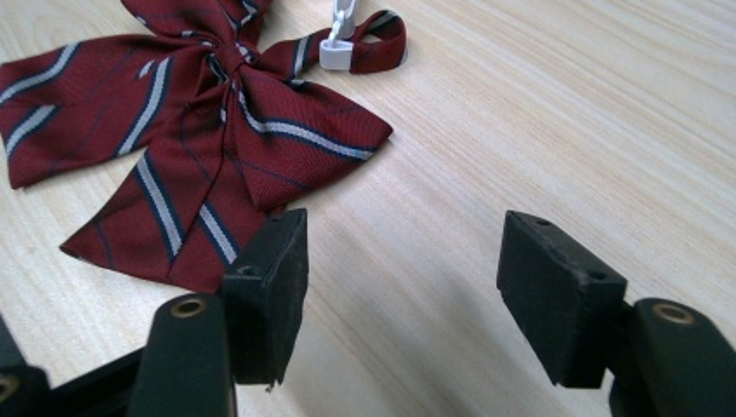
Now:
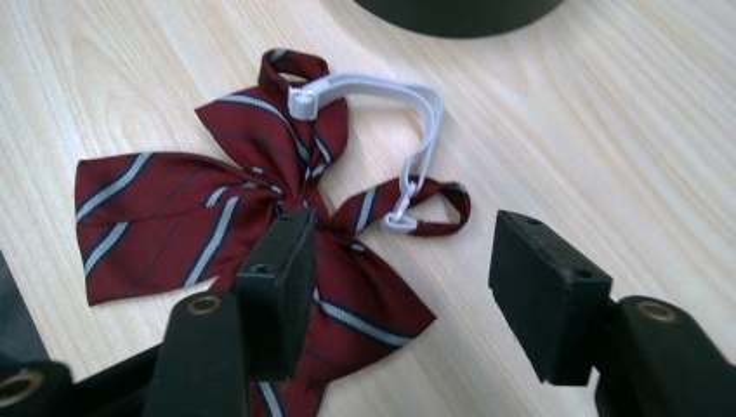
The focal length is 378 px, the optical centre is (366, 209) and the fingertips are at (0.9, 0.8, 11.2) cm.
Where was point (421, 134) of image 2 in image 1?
out of view
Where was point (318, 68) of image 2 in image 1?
out of view
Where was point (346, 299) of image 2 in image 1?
[293, 117]
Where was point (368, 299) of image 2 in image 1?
[317, 119]
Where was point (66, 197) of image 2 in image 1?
out of view
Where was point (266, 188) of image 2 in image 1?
[197, 45]
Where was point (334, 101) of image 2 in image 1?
out of view
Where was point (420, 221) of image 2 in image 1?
[356, 42]
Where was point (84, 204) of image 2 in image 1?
[4, 90]
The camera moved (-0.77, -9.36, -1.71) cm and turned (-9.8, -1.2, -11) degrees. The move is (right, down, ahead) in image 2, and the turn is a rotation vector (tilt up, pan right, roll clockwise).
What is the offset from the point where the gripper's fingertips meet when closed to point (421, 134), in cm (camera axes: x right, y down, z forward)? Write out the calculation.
In image 1: out of view, so can't triangulate
Depth ≈ 17.6 cm
Right of the camera = (x − centre x) × depth ÷ focal length = (421 − 366) × 17.6 ÷ 378 = 2.6 cm
Down from the camera = (y − centre y) × depth ÷ focal length = (134 − 209) × 17.6 ÷ 378 = -3.5 cm
Offset = (right, down, depth) − fingertips = (2.6, -3.5, 17.6) − (0.9, 0.8, 11.2) = (1.7, -4.3, 6.4) cm
Would the fingertips close on that exact spot? no
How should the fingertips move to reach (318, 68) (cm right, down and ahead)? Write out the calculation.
In image 1: out of view, so can't triangulate
Depth ≈ 17.0 cm
Right of the camera = (x − centre x) × depth ÷ focal length = (318 − 366) × 17.0 ÷ 378 = -2.2 cm
Down from the camera = (y − centre y) × depth ÷ focal length = (68 − 209) × 17.0 ÷ 378 = -6.3 cm
Offset = (right, down, depth) − fingertips = (-2.2, -6.3, 17.0) − (0.9, 0.8, 11.2) = (-3.1, -7.1, 5.8) cm
Would the fingertips close on that exact spot? no
